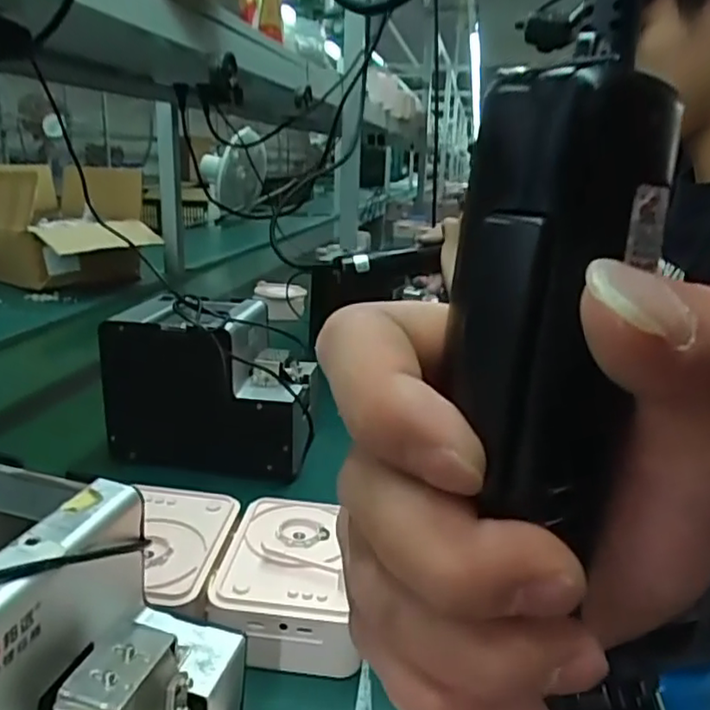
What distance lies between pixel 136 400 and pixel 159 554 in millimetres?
200

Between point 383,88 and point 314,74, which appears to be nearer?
point 314,74

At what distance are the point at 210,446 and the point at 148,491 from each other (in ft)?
0.36

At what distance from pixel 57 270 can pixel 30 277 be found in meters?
0.09

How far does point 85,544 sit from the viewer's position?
0.26m

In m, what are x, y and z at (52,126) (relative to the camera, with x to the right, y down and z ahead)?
(-0.949, -0.716, 2.004)

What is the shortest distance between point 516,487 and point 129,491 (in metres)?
0.22

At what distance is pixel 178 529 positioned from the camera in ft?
1.45

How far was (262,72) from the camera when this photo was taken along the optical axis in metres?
0.89

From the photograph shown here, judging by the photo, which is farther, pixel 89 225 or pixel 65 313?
pixel 89 225

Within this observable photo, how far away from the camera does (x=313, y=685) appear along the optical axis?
378 millimetres

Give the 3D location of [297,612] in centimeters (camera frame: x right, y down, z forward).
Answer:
(-3.4, 15.2, 37.6)

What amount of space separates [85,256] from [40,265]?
4.03 inches

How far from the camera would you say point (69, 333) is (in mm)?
1160

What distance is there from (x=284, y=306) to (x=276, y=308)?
1.5 centimetres

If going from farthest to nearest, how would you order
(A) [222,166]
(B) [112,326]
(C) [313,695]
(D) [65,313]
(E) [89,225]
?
(A) [222,166], (E) [89,225], (D) [65,313], (B) [112,326], (C) [313,695]

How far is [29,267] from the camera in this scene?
1364mm

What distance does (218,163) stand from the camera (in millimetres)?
2626

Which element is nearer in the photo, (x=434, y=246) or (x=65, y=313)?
(x=434, y=246)

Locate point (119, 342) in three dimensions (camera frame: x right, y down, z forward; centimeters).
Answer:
(-20.9, -1.1, 56.8)

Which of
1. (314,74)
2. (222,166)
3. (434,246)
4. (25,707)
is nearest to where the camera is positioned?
(25,707)

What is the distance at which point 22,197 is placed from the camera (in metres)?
1.33

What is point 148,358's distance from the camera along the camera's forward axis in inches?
22.13
